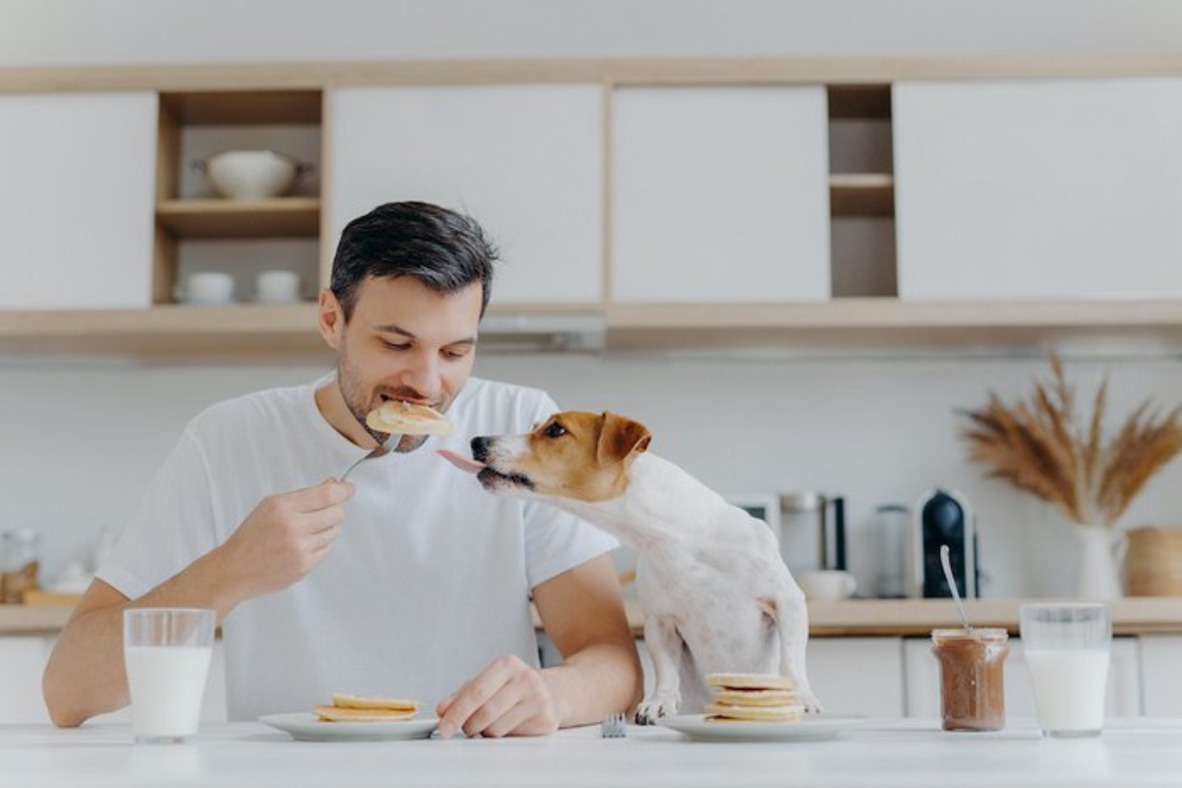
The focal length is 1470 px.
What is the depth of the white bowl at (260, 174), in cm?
367.8
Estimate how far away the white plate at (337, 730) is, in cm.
125.7
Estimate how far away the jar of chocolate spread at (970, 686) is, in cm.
137.1
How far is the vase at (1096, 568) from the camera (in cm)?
351.4
